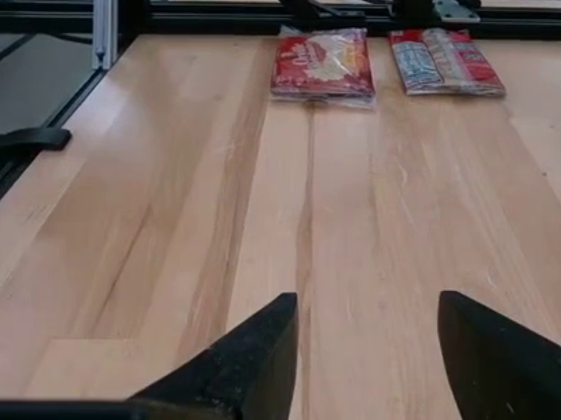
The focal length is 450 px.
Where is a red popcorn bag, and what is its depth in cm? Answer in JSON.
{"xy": [323, 61], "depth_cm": 47.7}
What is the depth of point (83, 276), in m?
0.272
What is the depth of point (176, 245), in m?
0.293
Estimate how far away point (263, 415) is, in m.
0.071
